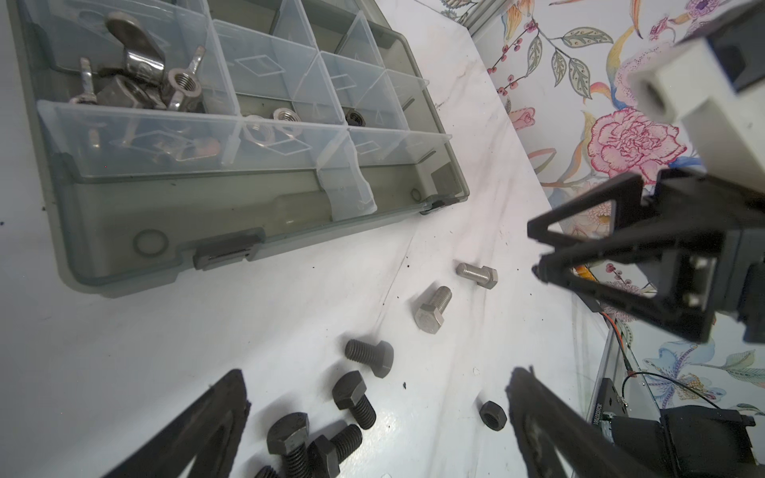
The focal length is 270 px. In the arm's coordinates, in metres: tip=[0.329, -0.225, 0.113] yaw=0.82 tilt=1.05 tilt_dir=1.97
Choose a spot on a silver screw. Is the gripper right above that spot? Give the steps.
Silver screw: pixel (484, 276)
Going straight down, the gripper lands at: (278, 380)
Gap right in the picture ≈ 0.222 m
Gap up in the picture ≈ 0.096 m
Picture right, in the arm's axes = (cos(yaw), sin(yaw)) = (cos(0.82), sin(0.82)) = (0.682, 0.731)
Picture up, in the arm's axes = (-sin(yaw), cos(yaw)) = (-0.731, 0.682)
Move = gap right · picture right + gap up · picture up = 0.222 · (0.682, 0.731) + 0.096 · (-0.731, 0.682) = (0.081, 0.228) m
Target = tip + move = (0.329, -0.225) + (0.081, 0.228) = (0.410, 0.003) m
Distance to move = √(0.081² + 0.228²) = 0.242 m
Lined up (within 0.02 m)? 0.242 ≥ 0.02, so no
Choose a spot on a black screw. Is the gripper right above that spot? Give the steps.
Black screw: pixel (375, 355)
Going straight down, the gripper lands at: (278, 380)
Gap right in the picture ≈ 0.066 m
Gap up in the picture ≈ 0.013 m
Picture right, in the arm's axes = (cos(yaw), sin(yaw)) = (cos(0.82), sin(0.82)) = (0.682, 0.731)
Picture up, in the arm's axes = (-sin(yaw), cos(yaw)) = (-0.731, 0.682)
Move = gap right · picture right + gap up · picture up = 0.066 · (0.682, 0.731) + 0.013 · (-0.731, 0.682) = (0.036, 0.057) m
Target = tip + move = (0.329, -0.225) + (0.036, 0.057) = (0.365, -0.168) m
Distance to move = √(0.036² + 0.057²) = 0.067 m
Lined up (within 0.02 m)? 0.067 ≥ 0.02, so no
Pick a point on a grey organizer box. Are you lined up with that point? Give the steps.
Grey organizer box: pixel (216, 186)
Going straight down, the gripper lands at: (278, 380)
Gap right in the picture ≈ -0.061 m
Gap up in the picture ≈ 0.110 m
Picture right, in the arm's axes = (cos(yaw), sin(yaw)) = (cos(0.82), sin(0.82)) = (0.682, 0.731)
Picture up, in the arm's axes = (-sin(yaw), cos(yaw)) = (-0.731, 0.682)
Move = gap right · picture right + gap up · picture up = -0.061 · (0.682, 0.731) + 0.110 · (-0.731, 0.682) = (-0.122, 0.030) m
Target = tip + move = (0.329, -0.225) + (-0.122, 0.030) = (0.207, -0.195) m
Distance to move = √((-0.122)² + 0.030²) = 0.126 m
Lined up (within 0.02 m)? 0.126 ≥ 0.02, so no
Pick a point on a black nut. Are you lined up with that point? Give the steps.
Black nut: pixel (492, 414)
Going straight down, the gripper lands at: (278, 380)
Gap right in the picture ≈ 0.207 m
Gap up in the picture ≈ -0.033 m
Picture right, in the arm's axes = (cos(yaw), sin(yaw)) = (cos(0.82), sin(0.82)) = (0.682, 0.731)
Picture up, in the arm's axes = (-sin(yaw), cos(yaw)) = (-0.731, 0.682)
Move = gap right · picture right + gap up · picture up = 0.207 · (0.682, 0.731) + (-0.033) · (-0.731, 0.682) = (0.165, 0.129) m
Target = tip + move = (0.329, -0.225) + (0.165, 0.129) = (0.494, -0.096) m
Distance to move = √(0.165² + 0.129²) = 0.209 m
Lined up (within 0.02 m)? 0.209 ≥ 0.02, so no
